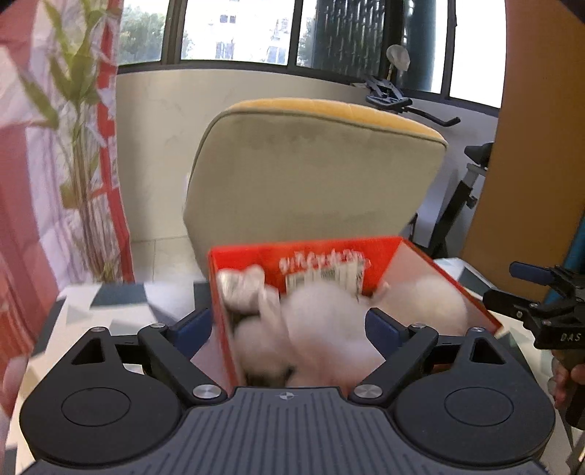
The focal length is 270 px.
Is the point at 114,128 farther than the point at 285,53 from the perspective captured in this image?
No

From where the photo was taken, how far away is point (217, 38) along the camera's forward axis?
1.116 meters

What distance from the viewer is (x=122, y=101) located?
1.008 m

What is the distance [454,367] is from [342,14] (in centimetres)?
186.2

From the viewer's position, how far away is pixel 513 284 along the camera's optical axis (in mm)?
475

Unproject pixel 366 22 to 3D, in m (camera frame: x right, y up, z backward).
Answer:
(0.497, 1.416, -1.249)

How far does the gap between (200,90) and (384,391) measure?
1409 millimetres

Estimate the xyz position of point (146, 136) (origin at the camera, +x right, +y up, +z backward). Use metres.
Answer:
(-0.712, 0.537, -1.144)

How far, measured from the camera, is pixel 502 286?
19.80 inches

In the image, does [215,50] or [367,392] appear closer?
[367,392]

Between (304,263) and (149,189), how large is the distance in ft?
4.093

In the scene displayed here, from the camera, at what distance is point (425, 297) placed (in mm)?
256

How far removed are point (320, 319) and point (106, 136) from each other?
0.638 meters

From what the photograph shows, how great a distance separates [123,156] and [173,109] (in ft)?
1.150

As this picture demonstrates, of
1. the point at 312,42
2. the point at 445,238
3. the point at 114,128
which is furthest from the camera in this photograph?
the point at 312,42

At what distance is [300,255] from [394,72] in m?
1.627

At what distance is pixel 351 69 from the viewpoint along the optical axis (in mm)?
1408

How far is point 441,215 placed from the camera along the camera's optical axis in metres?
1.016

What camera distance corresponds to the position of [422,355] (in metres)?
0.072

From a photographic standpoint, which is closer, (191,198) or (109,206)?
(191,198)

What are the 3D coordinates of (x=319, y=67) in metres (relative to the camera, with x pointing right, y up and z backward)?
(0.181, 1.042, -1.345)

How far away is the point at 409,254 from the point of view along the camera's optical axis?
370 millimetres

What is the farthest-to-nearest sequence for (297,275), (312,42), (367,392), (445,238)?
(312,42) > (445,238) > (297,275) > (367,392)
